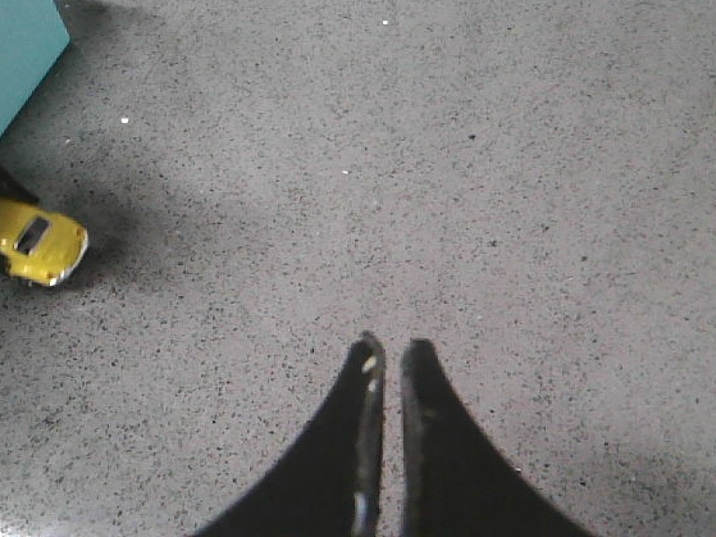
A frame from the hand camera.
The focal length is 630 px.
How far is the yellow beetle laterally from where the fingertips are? Approximately 8.2 inches left.
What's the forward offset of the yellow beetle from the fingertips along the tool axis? 10.2 inches in the pointing direction.
